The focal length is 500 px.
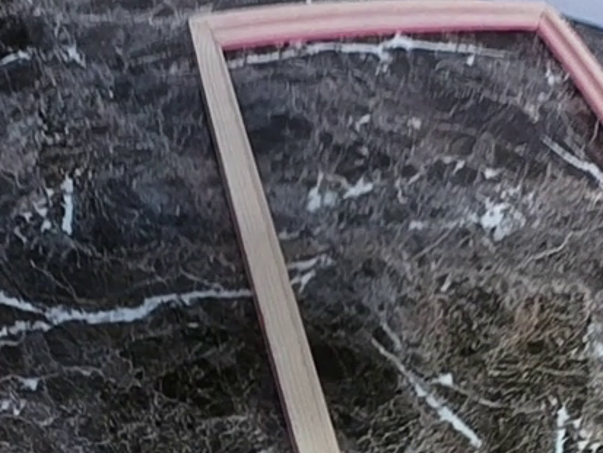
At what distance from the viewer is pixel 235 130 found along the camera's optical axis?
292 millimetres

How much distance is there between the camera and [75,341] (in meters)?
0.242

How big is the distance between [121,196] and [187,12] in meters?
0.174

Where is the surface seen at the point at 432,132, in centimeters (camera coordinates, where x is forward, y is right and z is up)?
(33.4, 9.1, 6.5)

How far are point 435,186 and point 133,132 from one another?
0.646ft

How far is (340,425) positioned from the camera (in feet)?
0.779

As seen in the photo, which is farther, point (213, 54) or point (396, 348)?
point (213, 54)

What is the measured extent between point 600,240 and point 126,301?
0.312 metres

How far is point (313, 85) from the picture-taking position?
34.1 centimetres

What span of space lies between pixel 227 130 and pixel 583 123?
28.6cm

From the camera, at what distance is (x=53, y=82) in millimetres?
322

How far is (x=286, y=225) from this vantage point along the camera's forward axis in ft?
0.942

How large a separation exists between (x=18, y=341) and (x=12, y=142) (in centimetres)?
13.9

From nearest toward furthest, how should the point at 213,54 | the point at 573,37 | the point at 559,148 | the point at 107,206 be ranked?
the point at 107,206
the point at 213,54
the point at 559,148
the point at 573,37

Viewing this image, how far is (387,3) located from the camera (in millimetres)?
372

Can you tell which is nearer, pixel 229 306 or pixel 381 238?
pixel 229 306

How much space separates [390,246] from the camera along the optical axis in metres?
0.288

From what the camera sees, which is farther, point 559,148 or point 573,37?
point 573,37

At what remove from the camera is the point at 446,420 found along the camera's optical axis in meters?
0.244

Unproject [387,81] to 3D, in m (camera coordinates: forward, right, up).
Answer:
(0.352, 0.063, 0.106)

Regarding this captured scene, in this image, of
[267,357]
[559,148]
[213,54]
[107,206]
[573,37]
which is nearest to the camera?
[267,357]

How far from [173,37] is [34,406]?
0.895 feet

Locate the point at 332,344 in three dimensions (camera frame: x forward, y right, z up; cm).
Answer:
(25.7, 1.6, -6.1)
